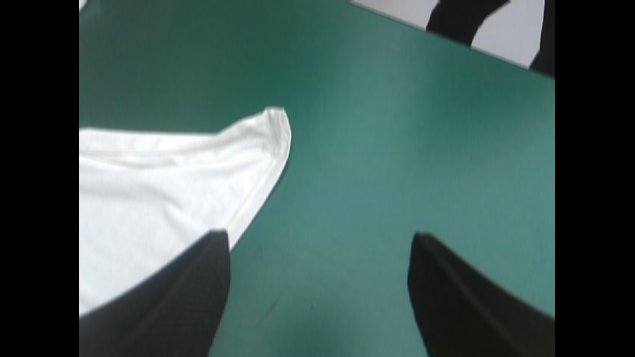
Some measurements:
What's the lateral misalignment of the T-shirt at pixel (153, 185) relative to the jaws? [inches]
Left by 7.0 inches.
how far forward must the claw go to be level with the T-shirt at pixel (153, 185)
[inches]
10.3 inches.
